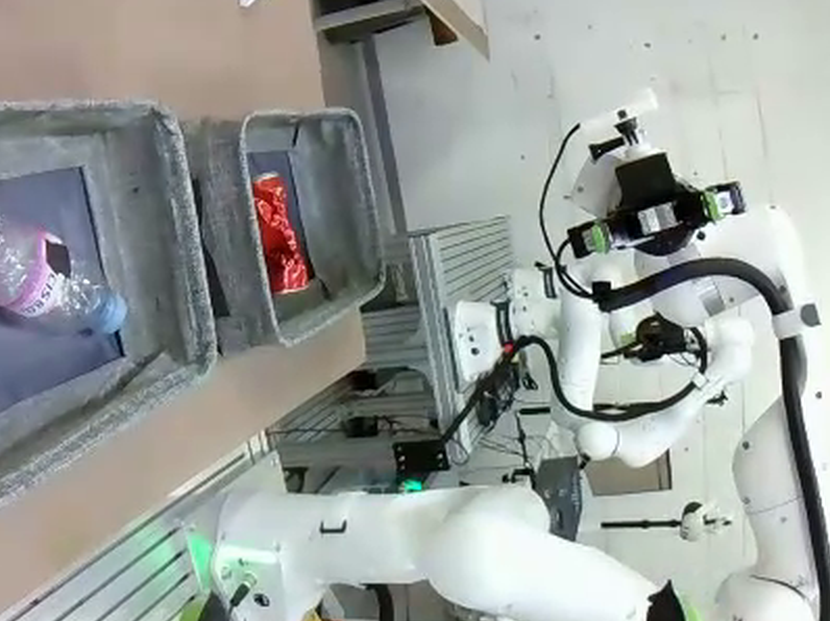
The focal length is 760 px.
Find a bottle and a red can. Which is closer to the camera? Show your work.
Bottle: pixel (23, 271), depth: about 43.1 cm
Red can: pixel (284, 230), depth: about 74.8 cm
Depths: 43.1 < 74.8
Closer to the camera: bottle
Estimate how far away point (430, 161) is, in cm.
352.4
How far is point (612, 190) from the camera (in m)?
0.673
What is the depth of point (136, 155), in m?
0.554
